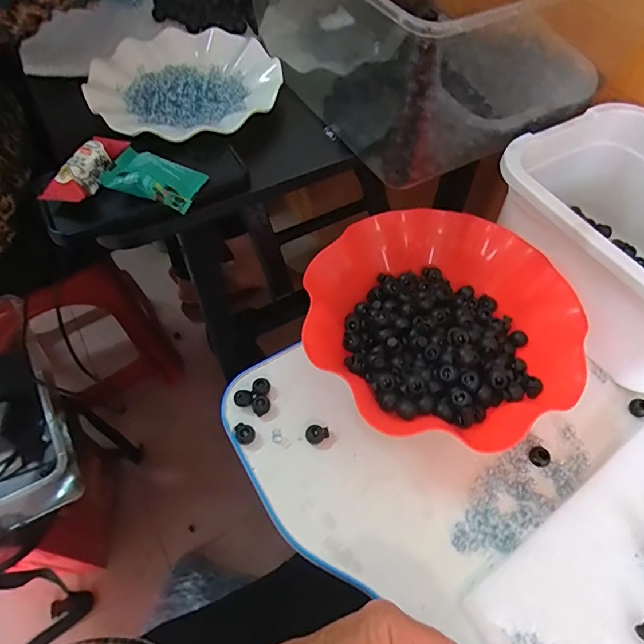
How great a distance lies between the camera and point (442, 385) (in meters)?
0.357

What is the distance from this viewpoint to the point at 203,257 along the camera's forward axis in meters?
1.036

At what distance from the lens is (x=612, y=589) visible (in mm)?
317

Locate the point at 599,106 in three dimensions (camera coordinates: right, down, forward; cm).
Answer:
(26.7, -20.8, 44.0)

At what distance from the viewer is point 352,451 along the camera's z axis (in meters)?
0.375

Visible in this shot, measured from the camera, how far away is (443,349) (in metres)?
0.378

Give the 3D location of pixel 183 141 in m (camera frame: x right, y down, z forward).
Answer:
(-0.123, -0.161, 0.405)

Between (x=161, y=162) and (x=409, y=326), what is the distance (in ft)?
0.816

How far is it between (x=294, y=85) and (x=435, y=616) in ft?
1.536

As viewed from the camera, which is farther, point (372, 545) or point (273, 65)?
point (273, 65)

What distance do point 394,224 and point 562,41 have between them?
26.5 cm

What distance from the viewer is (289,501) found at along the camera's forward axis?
35.5 cm

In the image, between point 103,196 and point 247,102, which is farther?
point 247,102

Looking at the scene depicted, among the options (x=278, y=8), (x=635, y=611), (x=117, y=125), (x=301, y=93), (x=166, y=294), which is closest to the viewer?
(x=635, y=611)

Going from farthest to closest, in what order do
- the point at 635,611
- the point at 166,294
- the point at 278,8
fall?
the point at 166,294
the point at 278,8
the point at 635,611

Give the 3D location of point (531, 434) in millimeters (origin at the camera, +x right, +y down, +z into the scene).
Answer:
(176, 94, 383)

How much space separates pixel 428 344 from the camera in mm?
384

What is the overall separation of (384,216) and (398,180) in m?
0.046

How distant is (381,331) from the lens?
396 mm

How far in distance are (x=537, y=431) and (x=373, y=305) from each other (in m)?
0.177

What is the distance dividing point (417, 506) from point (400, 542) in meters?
0.031

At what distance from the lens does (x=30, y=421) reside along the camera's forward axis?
0.677m
